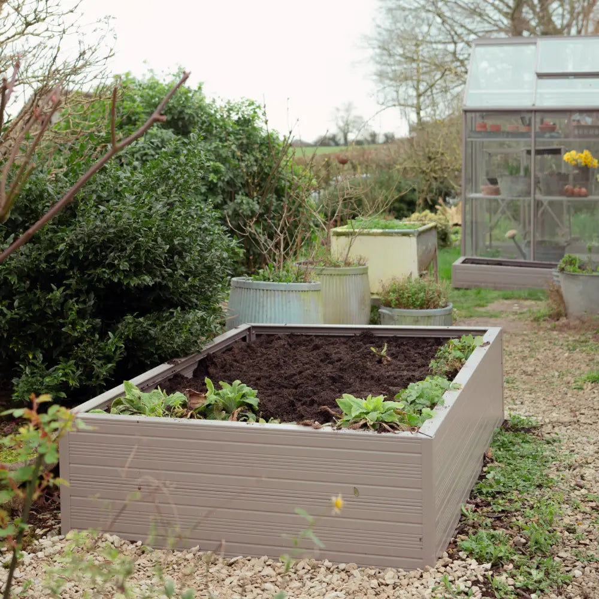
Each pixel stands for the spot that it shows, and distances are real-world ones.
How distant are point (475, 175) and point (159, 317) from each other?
811 cm

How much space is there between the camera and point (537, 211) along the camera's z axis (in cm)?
1106

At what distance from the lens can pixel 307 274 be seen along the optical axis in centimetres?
589

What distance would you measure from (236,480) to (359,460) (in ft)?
1.63

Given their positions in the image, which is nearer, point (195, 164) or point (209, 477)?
point (209, 477)

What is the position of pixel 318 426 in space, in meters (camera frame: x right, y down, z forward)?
(0.07, 0.48, 3.03)

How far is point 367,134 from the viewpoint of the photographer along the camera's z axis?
18.3 m

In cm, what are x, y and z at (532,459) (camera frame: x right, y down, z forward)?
(126, 86, 433)

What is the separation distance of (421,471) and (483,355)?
160 cm

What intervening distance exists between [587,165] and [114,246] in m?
8.03

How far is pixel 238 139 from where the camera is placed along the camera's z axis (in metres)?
9.18

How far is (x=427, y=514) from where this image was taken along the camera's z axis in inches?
112

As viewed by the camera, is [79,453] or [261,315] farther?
[261,315]

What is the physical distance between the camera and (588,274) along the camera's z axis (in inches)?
309

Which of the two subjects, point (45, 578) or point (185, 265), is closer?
point (45, 578)

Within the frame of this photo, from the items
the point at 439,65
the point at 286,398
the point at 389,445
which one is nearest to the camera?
the point at 389,445

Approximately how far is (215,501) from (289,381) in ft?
3.84

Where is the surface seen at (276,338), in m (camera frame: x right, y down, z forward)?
(-0.15, 0.25, 5.21)

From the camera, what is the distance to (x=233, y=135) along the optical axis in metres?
9.18

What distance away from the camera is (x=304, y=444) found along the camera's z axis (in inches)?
117

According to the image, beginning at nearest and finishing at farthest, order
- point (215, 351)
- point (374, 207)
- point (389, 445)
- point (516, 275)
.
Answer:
1. point (389, 445)
2. point (215, 351)
3. point (374, 207)
4. point (516, 275)

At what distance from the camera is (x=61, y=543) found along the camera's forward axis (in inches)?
126

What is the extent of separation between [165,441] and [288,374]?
1.29 metres
